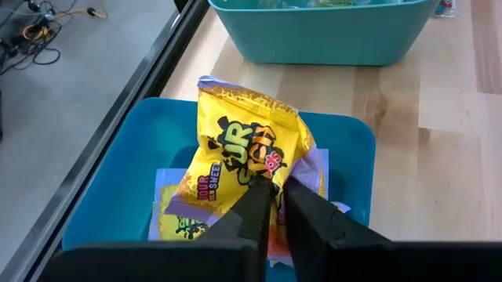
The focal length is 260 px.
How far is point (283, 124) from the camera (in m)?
0.104
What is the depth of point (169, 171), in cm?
23.5
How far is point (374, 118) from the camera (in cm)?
22.9
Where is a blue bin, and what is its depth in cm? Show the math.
Pixel: (356, 35)
Edges: (228, 32), (419, 32)
Span in the image = 419 - 228 = 191 px
Real span ≈ 17.0 cm
Distance = focal length * real span / span in the image = 260 * 17.0 / 191 = 23.1 cm
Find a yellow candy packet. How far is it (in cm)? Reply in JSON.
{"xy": [255, 139], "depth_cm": 10.2}
